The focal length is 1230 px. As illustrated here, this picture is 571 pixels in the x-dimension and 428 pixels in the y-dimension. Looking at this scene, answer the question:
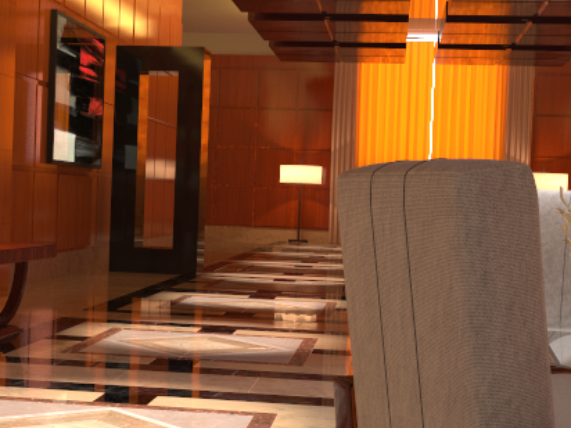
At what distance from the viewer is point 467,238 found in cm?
170

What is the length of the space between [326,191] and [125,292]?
47.1 ft

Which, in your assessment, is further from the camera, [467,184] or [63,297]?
[63,297]

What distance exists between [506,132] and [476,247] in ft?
75.7

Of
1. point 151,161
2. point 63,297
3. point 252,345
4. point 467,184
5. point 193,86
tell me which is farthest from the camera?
point 151,161

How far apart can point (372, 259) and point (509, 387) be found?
1.34 feet

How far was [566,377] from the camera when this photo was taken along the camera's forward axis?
2327 millimetres

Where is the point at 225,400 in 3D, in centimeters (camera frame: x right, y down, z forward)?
(-26, 81, 533)

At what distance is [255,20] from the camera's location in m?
16.8

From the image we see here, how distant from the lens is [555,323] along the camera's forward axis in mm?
5038

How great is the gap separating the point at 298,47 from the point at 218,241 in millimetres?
4885

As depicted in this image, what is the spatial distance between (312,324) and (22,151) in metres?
3.49

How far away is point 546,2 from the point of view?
48.7 feet

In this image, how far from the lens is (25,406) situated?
196 inches

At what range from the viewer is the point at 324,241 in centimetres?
2492

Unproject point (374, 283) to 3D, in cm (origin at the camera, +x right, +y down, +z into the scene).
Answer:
(15, 11, 204)

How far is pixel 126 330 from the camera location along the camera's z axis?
25.8 ft

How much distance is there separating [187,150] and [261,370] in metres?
7.29

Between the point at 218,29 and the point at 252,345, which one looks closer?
the point at 252,345

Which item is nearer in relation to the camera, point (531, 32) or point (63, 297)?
point (63, 297)

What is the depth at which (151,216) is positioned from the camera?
16.7 meters

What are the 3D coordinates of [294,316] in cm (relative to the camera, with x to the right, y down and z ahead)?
(6, 77, 925)

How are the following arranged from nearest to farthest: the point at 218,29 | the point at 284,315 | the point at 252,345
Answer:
1. the point at 252,345
2. the point at 284,315
3. the point at 218,29
